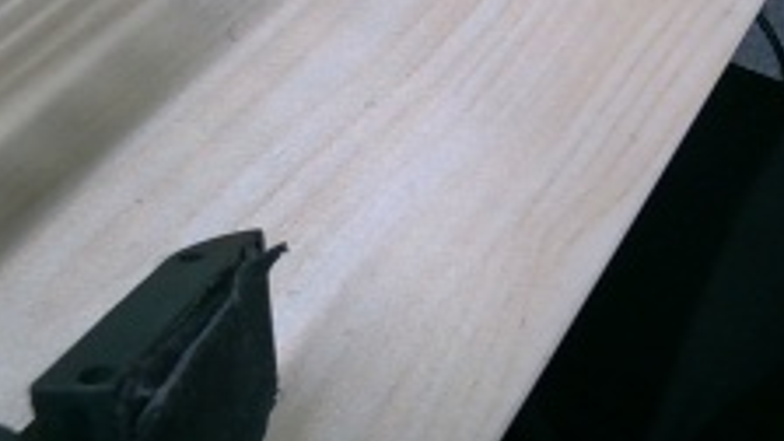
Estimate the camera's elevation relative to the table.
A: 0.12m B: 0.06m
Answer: A
